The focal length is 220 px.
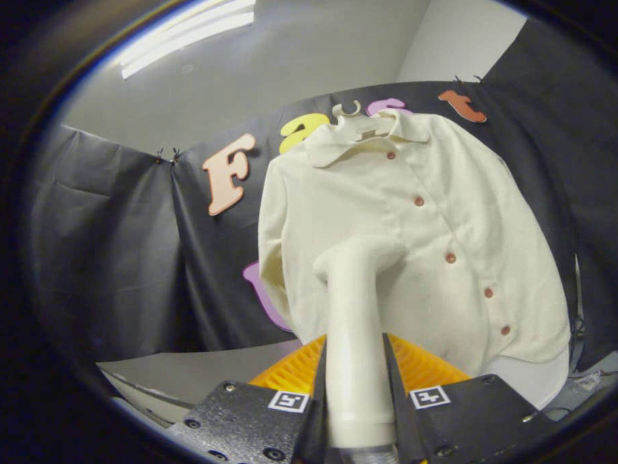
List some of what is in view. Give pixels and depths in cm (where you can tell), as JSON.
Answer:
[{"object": "ceiling light", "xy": [190, 35]}, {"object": "shirt", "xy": [417, 239], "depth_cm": 25.7}, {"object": "garment steamer", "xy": [355, 315]}, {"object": "pale hanger", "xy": [347, 111]}, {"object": "dark booth wall", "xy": [111, 260]}]

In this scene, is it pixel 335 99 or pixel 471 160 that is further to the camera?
pixel 335 99

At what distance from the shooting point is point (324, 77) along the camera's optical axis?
1.795 meters

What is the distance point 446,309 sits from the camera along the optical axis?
0.213 metres

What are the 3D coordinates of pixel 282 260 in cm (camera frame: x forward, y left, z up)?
(29.2, 3.5, -4.3)

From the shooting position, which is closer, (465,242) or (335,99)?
(465,242)

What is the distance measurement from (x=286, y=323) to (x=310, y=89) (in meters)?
2.510

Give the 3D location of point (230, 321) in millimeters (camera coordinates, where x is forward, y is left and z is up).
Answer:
(666, 284, -332)

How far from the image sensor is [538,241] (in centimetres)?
19.4

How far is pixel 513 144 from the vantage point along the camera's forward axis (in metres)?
0.552

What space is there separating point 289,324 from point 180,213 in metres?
0.751

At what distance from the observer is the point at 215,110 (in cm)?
178.2

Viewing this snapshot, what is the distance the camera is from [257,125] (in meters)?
0.881

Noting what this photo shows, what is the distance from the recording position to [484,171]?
0.268 meters

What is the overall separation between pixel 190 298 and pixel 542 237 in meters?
0.914

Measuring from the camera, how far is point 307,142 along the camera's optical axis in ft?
1.220

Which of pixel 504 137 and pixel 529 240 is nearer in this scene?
pixel 529 240

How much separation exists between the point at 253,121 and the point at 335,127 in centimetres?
70.0
